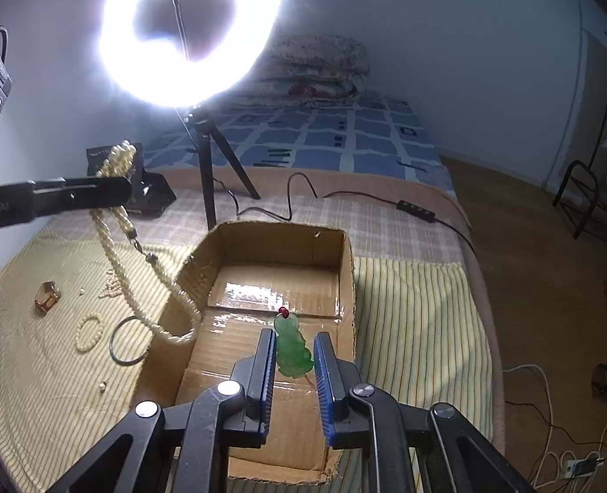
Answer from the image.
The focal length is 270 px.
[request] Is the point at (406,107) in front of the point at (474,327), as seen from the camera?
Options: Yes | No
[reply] No
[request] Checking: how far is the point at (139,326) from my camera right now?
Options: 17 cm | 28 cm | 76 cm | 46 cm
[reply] 28 cm
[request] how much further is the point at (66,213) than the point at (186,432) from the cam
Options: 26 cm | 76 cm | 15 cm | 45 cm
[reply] 45 cm
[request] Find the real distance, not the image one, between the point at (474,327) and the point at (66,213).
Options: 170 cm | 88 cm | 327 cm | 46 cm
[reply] 88 cm
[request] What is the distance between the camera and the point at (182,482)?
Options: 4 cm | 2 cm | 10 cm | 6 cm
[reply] 4 cm
